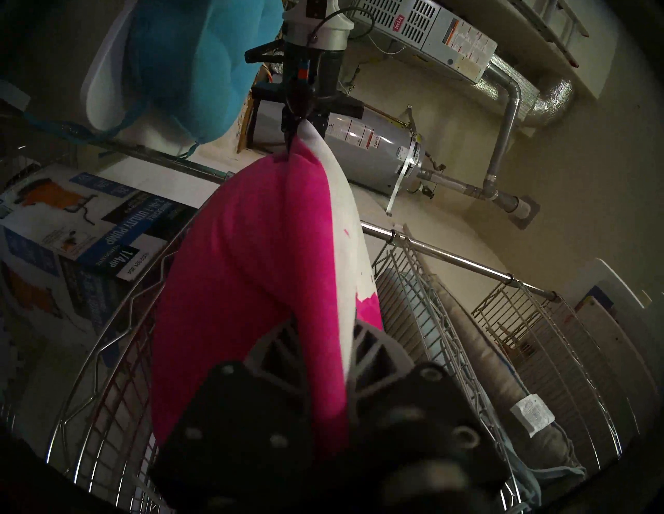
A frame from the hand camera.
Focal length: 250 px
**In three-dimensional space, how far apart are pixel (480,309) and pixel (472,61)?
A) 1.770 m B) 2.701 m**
A

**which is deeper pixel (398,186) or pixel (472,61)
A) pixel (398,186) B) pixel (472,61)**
A

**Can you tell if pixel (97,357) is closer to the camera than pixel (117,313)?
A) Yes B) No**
A

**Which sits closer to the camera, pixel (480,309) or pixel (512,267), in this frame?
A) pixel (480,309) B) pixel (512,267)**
A

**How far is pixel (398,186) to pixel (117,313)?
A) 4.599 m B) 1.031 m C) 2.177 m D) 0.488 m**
C

